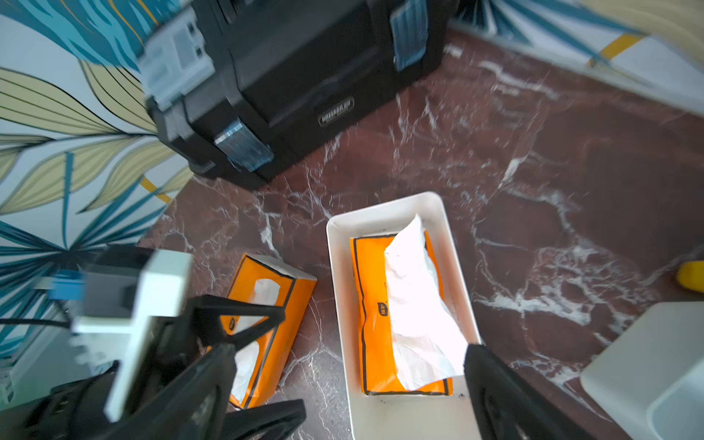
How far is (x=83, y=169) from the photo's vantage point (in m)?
0.422

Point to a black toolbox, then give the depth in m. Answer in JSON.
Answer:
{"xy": [304, 76], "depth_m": 0.304}

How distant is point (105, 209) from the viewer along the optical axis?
0.484m

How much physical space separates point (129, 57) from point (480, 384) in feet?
1.834

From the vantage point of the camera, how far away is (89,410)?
0.153 metres

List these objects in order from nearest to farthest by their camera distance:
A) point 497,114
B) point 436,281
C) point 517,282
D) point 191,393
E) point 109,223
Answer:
point 191,393 < point 436,281 < point 517,282 < point 497,114 < point 109,223

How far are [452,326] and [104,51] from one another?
565 millimetres

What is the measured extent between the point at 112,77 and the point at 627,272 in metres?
0.731

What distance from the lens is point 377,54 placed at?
312 mm

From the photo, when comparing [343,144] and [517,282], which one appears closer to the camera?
[517,282]

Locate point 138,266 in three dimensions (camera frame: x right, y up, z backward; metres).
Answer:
(-0.117, -0.026, -0.140)

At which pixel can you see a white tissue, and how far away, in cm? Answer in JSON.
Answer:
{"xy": [415, 304], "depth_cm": 24.0}

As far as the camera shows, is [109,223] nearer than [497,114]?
No

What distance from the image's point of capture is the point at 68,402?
0.511 feet

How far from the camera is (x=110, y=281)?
13.3cm

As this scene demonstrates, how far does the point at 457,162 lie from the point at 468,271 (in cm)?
14.5

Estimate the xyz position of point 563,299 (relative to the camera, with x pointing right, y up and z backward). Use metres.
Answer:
(0.251, -0.089, -0.284)

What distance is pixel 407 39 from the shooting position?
312mm

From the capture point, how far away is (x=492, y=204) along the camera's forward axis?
33.1 cm
